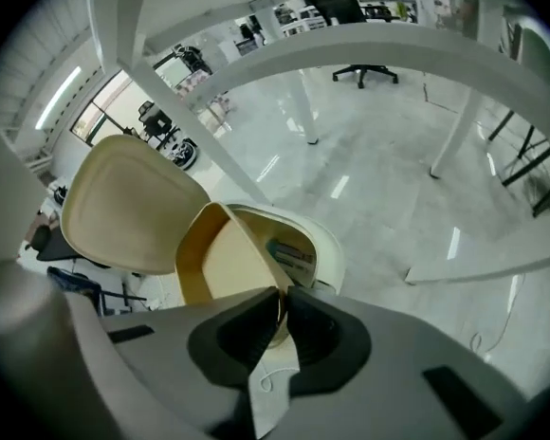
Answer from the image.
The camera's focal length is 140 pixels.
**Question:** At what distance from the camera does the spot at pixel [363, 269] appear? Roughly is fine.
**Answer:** approx. 0.48 meters

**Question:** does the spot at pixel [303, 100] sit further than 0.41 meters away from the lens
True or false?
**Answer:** true

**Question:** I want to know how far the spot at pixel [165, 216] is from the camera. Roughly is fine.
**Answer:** approx. 0.21 meters

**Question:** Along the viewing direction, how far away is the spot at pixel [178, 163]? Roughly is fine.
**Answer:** approx. 1.48 meters

